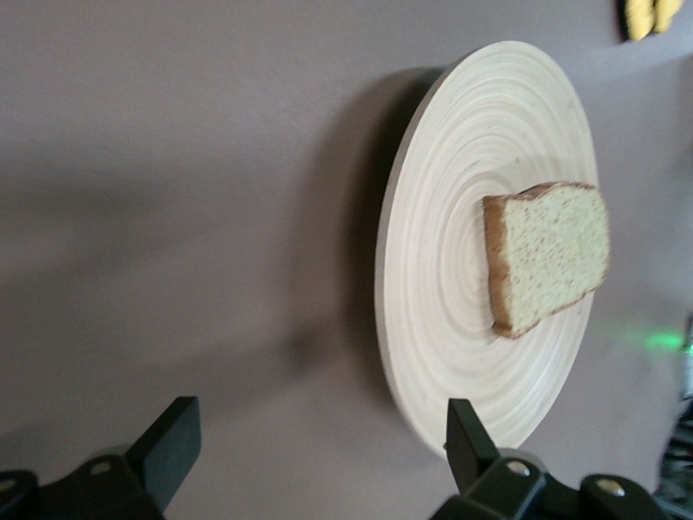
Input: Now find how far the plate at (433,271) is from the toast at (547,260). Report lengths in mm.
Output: Somewhere around 127 millimetres.
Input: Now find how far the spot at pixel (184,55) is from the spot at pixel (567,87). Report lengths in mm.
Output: Somewhere around 299 millimetres.
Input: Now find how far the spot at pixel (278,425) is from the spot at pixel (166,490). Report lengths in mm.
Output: Somewhere around 109 millimetres.
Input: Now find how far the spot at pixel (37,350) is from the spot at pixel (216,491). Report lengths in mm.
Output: Somewhere around 108 millimetres.
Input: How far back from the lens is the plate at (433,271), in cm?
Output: It's 28.9 centimetres away.
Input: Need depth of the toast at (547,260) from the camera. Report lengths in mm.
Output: Roughly 353 millimetres.
